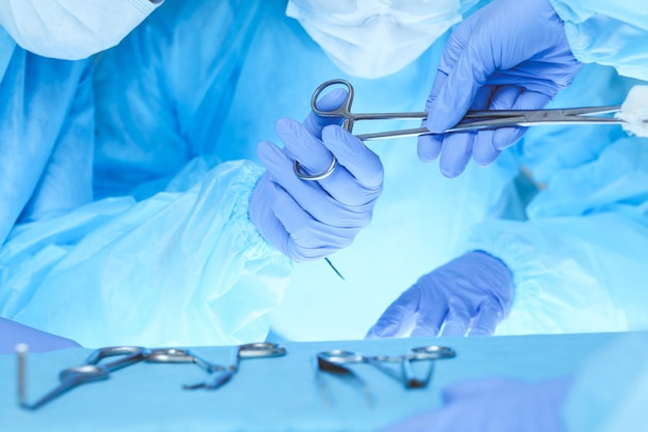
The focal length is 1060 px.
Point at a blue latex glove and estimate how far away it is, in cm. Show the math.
Pixel: (322, 199)
Edges: (295, 259), (341, 89)
Size in pixels = √((341 − 295)² + (259 − 89)²) = 176 px
True size ≈ 12.5 cm
Depth = focal length × true size ÷ size in pixels = 1060 × 12.5 ÷ 176 = 75.3 cm
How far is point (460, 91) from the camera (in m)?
0.730
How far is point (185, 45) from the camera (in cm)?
87.9
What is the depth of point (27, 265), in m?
0.800
